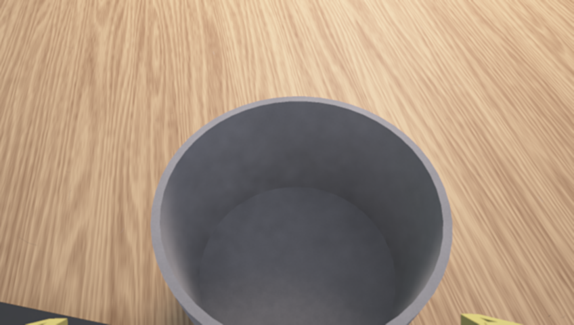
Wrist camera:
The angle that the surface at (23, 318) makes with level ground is 0°.
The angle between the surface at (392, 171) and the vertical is 1°.
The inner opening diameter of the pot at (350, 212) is 13.6 cm.
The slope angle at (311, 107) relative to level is 90°.
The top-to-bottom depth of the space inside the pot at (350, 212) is 8.5 cm.
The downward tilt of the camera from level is 53°.
